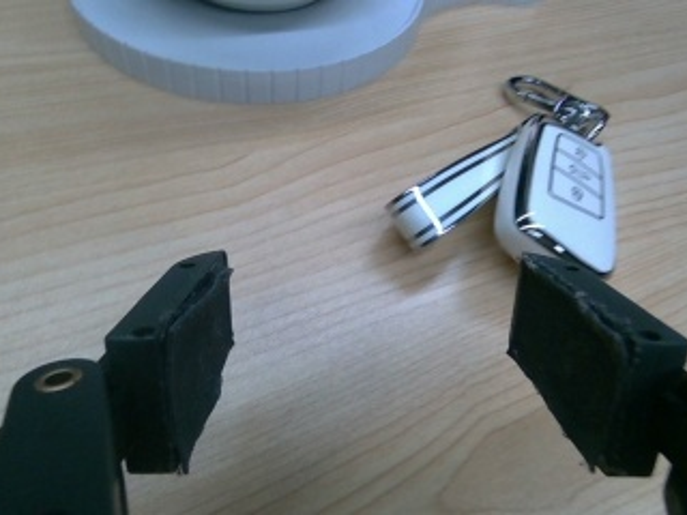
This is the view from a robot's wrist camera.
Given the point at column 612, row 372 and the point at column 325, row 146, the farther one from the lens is the point at column 325, row 146.
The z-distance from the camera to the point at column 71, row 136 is 6.6 in.
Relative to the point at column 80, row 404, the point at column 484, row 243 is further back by 4.2 in.
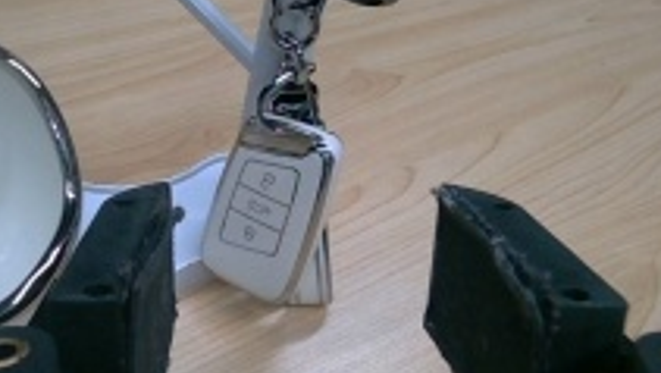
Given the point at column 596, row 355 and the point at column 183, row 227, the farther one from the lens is the point at column 183, row 227.
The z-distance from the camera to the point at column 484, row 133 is 14.9 in.
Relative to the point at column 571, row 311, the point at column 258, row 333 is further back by 7.2 in.
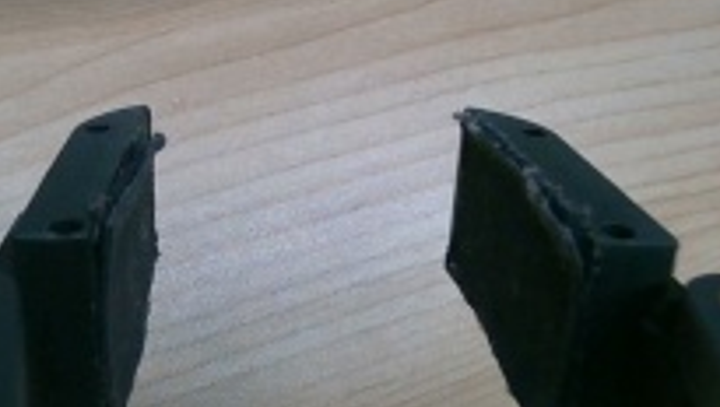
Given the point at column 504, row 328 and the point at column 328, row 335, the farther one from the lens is the point at column 328, row 335.
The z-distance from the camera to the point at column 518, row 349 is 3.6 in.
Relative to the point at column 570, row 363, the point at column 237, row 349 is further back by 2.1 in.
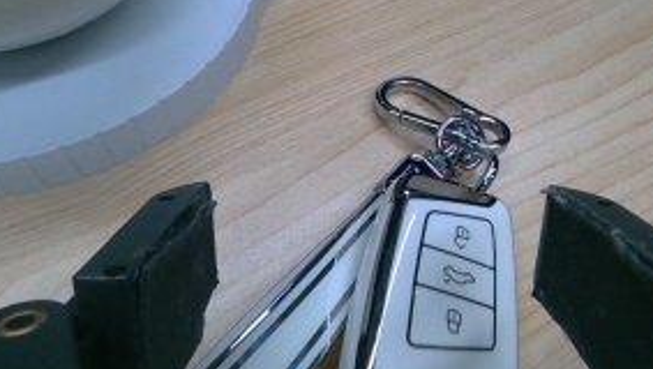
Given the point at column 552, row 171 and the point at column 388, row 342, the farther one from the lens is the point at column 552, row 171.
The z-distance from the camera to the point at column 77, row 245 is 5.4 in.
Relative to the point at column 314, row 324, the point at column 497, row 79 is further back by 2.6 in.
